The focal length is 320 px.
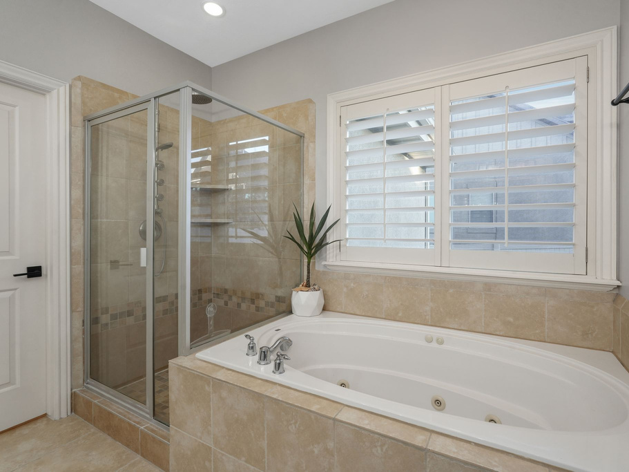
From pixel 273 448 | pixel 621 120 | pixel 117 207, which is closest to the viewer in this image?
pixel 273 448

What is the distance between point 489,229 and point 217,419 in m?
1.62

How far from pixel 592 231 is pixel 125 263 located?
96.5 inches

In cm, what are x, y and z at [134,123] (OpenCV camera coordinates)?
(-98, -62, 179)

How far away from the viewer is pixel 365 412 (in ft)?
3.48

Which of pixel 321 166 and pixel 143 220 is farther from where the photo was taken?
pixel 321 166

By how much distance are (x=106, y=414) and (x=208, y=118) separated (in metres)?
1.70

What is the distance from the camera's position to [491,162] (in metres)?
1.72

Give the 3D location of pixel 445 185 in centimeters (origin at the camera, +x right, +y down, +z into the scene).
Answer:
(76, -29, 184)

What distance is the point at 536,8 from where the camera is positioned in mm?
1613

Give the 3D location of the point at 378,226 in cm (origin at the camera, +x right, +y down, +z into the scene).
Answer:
(42, -6, 208)

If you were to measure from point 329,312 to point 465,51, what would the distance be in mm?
1816

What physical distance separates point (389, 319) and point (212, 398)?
1.16 m

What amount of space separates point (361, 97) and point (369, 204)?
716 millimetres

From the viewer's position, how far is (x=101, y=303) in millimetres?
1997

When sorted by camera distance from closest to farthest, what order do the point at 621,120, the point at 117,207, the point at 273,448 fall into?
1. the point at 273,448
2. the point at 621,120
3. the point at 117,207

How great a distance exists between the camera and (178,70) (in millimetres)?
2636

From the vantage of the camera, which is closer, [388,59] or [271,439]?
[271,439]

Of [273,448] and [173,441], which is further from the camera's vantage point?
[173,441]

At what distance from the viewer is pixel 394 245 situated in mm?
2035

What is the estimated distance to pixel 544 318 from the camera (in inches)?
63.4

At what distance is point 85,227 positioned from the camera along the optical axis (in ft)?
6.75

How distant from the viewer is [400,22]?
2000 mm
